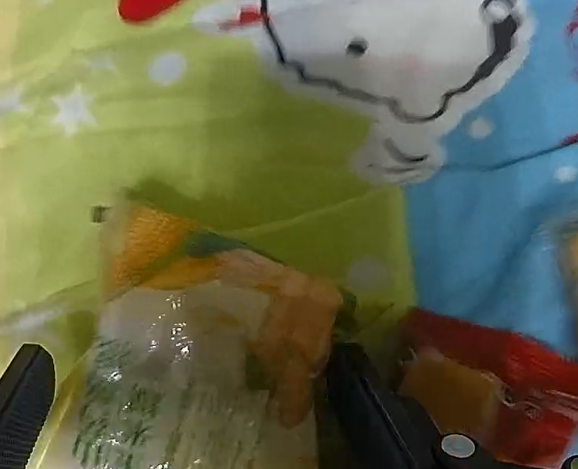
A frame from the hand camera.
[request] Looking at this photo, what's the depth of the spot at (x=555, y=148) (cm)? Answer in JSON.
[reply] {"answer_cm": 13.5}
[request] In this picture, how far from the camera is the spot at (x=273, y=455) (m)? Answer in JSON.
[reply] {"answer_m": 0.095}
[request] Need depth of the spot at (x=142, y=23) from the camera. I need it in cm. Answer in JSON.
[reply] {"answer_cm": 15.3}
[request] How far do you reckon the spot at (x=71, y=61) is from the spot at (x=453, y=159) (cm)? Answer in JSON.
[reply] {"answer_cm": 13.2}
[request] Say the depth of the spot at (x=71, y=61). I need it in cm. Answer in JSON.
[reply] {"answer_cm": 14.9}
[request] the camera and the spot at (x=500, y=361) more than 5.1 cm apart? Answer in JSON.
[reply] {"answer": true}
